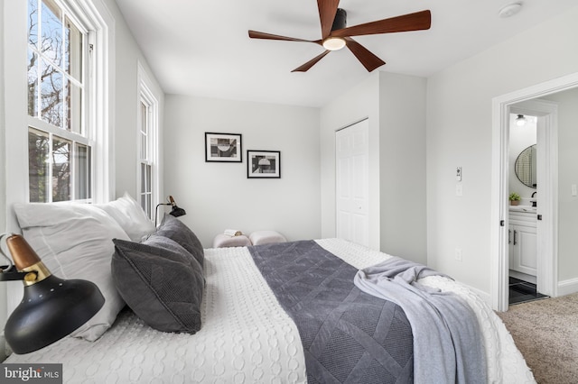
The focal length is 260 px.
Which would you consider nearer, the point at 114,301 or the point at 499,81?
the point at 114,301

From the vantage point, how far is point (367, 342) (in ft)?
3.44

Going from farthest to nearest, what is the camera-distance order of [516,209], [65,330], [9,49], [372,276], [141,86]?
[516,209]
[141,86]
[372,276]
[9,49]
[65,330]

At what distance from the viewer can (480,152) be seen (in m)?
2.70

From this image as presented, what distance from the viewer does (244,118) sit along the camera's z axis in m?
4.15

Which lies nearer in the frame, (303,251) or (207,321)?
(207,321)

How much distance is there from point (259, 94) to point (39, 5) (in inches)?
109

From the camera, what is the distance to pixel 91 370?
80cm

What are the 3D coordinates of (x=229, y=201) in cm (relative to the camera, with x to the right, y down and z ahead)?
(-93, 15, 410)

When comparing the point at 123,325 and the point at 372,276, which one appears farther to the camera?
the point at 372,276

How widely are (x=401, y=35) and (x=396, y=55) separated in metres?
0.37

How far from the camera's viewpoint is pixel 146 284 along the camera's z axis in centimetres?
98

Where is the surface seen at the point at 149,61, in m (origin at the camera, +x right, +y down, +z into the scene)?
(-1.51, -1.41, 2.82)

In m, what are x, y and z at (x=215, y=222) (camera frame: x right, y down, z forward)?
(-1.14, 0.47, 4.03)

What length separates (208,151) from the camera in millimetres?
3982

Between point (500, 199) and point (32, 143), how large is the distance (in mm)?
3494

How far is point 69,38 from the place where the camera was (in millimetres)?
1513

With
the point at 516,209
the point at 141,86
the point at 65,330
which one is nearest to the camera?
the point at 65,330

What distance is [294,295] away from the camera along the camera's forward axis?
4.53ft

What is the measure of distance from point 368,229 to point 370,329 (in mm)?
2328

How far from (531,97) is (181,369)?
3208 millimetres

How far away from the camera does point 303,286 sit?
1.49 m

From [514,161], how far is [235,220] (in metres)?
4.31
